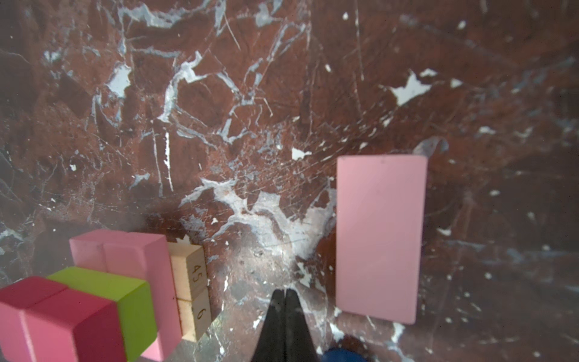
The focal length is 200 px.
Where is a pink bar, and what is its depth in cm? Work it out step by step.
Position in the image: (381, 182)
Opposite edges: (371, 315), (382, 155)
Span in pixels = √((382 - 371)² + (315 - 155)²) = 160 px
True span ≈ 6.0 cm
Depth = focal length · true span / span in pixels = 200 · 6.0 / 160 = 7.5 cm
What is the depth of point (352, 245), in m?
0.08
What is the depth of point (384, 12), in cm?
7.8
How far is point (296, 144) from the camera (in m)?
0.10
